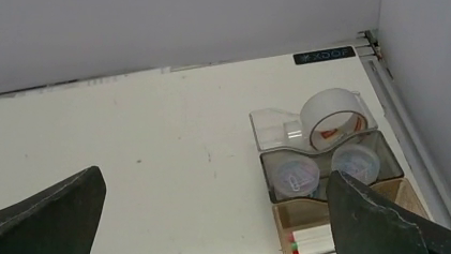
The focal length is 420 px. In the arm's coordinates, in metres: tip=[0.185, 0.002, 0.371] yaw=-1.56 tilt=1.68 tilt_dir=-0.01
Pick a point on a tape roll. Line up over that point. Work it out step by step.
Tape roll: pixel (332, 115)
Going straight down, the gripper lands: below the image
Offset right in the image: about 0.093 m
Offset up in the image: about 0.314 m
Image right, in the arm's axes = (cos(yaw), sin(yaw)) = (cos(-1.56), sin(-1.56)) = (0.011, -1.000)
Image up, in the arm's axes = (-sin(yaw), cos(yaw)) = (1.000, 0.011)
Move = offset right * image right + offset up * image up = 0.093 * (0.011, -1.000) + 0.314 * (1.000, 0.011) = (0.315, -0.090) m
Target = tip + move = (0.185, 0.002) + (0.315, -0.090) = (0.500, -0.088) m
Length of the move = sqrt(0.315^2 + (-0.090)^2) = 0.328 m
Lined up already (within 0.02 m)? 0.328 >= 0.02, so no
